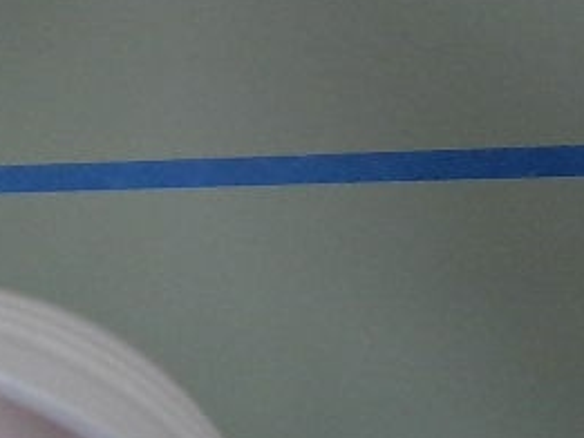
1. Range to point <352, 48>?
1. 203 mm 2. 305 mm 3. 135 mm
2.
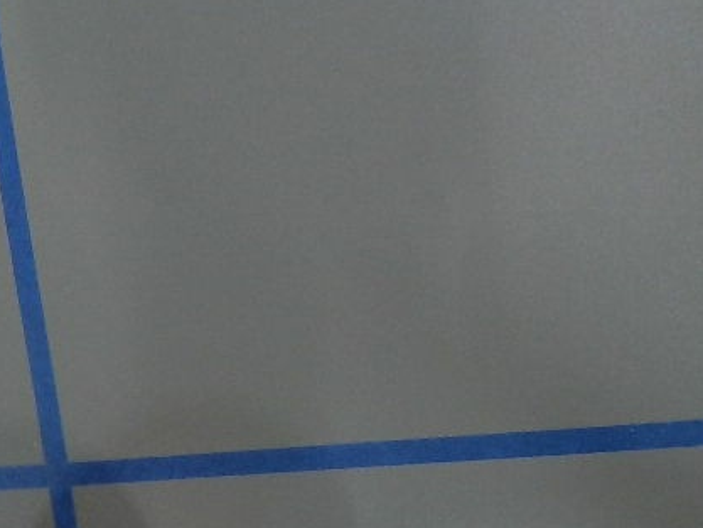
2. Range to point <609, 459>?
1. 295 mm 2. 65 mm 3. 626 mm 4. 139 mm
1.
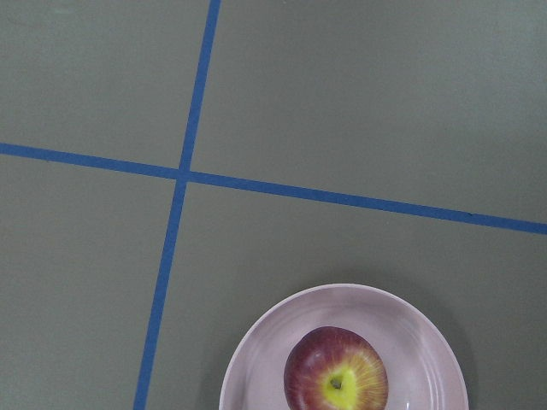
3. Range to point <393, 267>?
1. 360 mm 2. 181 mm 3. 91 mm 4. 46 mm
1.
